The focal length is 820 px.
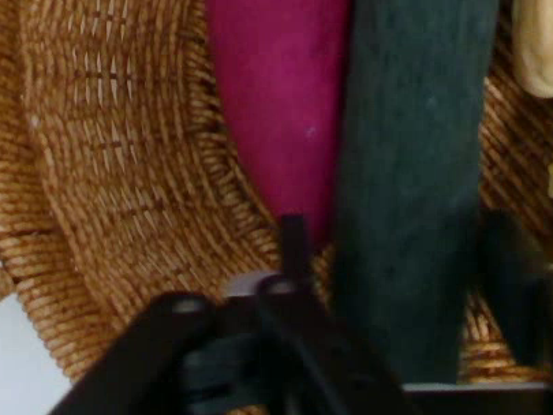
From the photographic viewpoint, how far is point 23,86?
0.230m

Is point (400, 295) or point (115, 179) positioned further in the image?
point (115, 179)

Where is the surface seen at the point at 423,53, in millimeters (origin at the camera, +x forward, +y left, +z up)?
(188, -34, 35)

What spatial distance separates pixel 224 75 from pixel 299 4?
0.096ft

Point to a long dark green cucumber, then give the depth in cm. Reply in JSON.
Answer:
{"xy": [425, 82], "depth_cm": 18.9}

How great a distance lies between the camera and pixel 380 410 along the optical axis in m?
0.106

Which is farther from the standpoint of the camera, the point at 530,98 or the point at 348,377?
the point at 530,98

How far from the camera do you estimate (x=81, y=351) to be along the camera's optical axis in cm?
21.4

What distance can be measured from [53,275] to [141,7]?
0.092m

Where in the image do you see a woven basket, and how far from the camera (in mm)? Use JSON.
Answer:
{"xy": [96, 109], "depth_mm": 251}

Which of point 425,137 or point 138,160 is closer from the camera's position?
point 425,137

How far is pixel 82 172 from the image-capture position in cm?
24.3

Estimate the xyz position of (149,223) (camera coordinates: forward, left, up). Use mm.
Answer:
(259, 40, -5)

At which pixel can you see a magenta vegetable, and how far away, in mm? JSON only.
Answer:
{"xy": [273, 27], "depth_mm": 210}

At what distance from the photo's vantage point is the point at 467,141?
193mm

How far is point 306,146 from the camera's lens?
0.683ft

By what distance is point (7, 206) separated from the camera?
0.213 metres

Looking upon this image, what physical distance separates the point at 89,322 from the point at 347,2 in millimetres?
108

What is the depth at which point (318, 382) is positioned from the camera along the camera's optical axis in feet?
0.371

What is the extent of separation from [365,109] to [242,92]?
0.038 metres
